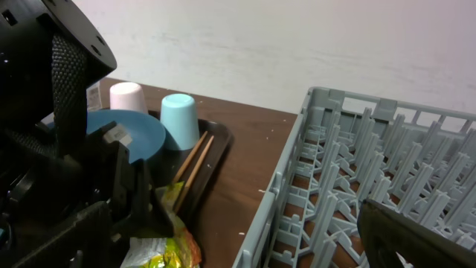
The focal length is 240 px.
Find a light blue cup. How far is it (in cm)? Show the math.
Position in the image: (179, 119)
Edges: (176, 93), (182, 150)
Size in the image = sqrt((182 - 176)^2 + (150 - 93)^2) = 57 px
Physical size: about 10.0 cm
Depth = focal length * physical size / size in the image = 240 * 10.0 / 57 = 42.1 cm
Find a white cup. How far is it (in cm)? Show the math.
Position in the image: (126, 92)
Edges: (110, 94), (144, 98)
Size in the image = sqrt((144 - 110)^2 + (98 - 94)^2) = 34 px
Physical size: about 6.1 cm
Depth = focal length * physical size / size in the image = 240 * 6.1 / 34 = 43.1 cm
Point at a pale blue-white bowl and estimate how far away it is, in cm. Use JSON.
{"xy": [144, 127], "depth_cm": 42.8}
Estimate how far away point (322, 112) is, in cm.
49.5
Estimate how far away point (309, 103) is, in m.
0.453
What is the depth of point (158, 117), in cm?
52.5
